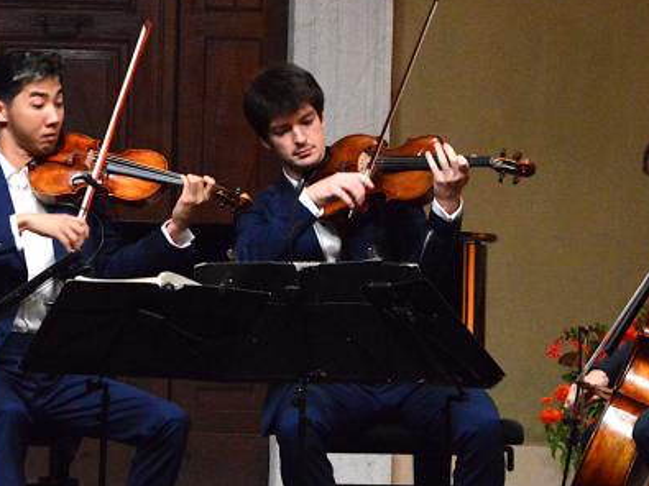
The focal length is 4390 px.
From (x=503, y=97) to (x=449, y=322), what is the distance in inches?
213

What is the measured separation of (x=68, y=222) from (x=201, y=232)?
2.82 feet

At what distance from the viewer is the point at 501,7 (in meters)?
14.7

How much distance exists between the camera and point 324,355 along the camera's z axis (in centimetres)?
964

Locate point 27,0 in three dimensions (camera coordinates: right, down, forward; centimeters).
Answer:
(-100, -82, 1475)

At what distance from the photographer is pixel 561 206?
14750mm

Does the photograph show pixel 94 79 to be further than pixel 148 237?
Yes

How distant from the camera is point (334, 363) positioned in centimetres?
964

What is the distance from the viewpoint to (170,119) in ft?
48.5

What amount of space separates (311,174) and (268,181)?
3.71 m

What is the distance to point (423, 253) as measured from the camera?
10.6 meters

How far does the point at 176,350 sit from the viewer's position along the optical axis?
960cm

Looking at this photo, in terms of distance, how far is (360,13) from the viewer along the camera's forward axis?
14482 millimetres

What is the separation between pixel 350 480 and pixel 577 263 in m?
1.13

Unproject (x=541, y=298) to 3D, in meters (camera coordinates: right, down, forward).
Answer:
(0.73, 0.18, 14.76)

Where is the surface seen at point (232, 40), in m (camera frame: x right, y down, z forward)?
(-0.31, -0.68, 14.79)

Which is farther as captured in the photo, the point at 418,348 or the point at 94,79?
the point at 94,79

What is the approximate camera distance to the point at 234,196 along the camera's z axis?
35.0 feet

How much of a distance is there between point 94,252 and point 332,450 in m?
0.76

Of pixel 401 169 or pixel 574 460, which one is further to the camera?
pixel 574 460

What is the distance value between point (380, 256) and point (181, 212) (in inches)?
28.3
